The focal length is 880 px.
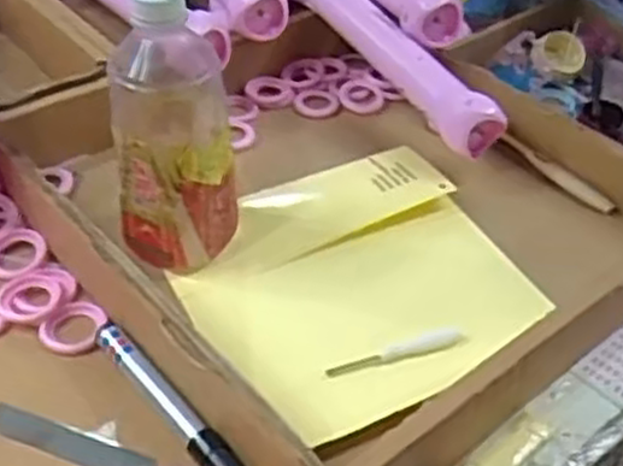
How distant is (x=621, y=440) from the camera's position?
501 millimetres

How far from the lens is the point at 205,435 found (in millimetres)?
470

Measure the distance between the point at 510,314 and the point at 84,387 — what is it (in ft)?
0.841

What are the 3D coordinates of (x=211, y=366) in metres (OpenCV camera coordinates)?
(-0.050, 0.067, 0.460)

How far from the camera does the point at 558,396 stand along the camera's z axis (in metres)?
0.518

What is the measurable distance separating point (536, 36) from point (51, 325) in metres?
0.486

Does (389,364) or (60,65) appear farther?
(60,65)

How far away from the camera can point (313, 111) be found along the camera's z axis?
734 mm

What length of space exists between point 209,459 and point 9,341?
0.149m

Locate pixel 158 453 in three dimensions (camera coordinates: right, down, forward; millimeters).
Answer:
(-78, 113, 480)

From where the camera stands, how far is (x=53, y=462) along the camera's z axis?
47.6 cm

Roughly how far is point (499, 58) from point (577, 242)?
23.1 cm

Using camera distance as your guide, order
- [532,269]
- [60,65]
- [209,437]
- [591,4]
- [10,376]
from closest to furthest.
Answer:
[209,437]
[10,376]
[532,269]
[60,65]
[591,4]

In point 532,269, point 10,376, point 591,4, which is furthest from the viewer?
point 591,4

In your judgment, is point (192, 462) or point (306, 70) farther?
point (306, 70)

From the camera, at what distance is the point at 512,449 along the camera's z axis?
0.491 meters

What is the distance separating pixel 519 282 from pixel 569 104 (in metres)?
0.244

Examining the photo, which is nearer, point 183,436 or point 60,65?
point 183,436

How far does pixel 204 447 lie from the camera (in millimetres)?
467

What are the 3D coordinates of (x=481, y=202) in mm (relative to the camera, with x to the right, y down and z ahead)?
(124, -22, 636)

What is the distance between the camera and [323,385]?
0.509 m

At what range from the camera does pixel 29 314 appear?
1.788 feet

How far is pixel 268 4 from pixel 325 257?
226mm
